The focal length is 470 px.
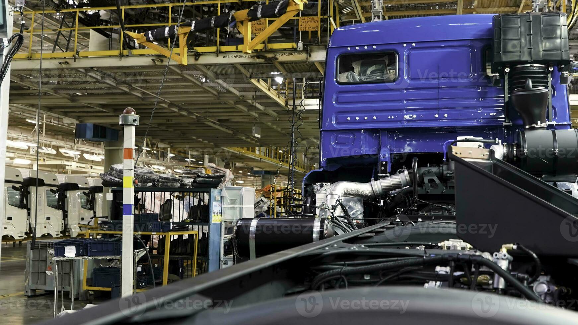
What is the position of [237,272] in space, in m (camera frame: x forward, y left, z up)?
(1.30, 0.14, -0.31)

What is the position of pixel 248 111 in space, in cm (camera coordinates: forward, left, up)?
(1396, 121, 154)

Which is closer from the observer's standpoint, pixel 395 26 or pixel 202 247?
pixel 395 26

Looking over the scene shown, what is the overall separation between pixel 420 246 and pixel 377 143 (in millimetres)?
2742

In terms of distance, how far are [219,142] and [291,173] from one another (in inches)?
582

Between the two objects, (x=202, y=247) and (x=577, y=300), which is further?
(x=202, y=247)

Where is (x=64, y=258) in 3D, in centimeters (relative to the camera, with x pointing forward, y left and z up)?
(616, 297, -127)

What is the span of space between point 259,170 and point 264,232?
2615cm

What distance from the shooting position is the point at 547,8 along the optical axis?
7715 millimetres

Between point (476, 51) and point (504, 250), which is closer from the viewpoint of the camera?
point (504, 250)

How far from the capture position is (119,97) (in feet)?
41.3

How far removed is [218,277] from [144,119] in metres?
15.1

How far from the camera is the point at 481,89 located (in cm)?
476

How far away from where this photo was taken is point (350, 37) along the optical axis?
518 centimetres

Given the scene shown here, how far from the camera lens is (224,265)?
7898 millimetres

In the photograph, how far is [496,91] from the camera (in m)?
4.72

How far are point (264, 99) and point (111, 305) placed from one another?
11.7 m

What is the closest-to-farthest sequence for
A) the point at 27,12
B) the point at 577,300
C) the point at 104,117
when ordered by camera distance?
the point at 577,300 < the point at 27,12 < the point at 104,117

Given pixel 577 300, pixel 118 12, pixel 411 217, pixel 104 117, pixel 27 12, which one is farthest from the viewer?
pixel 104 117

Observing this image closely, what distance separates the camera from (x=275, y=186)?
14.0 metres

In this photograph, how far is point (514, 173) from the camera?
2340 mm

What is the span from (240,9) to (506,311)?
37.6ft

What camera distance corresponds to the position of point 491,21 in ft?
15.9
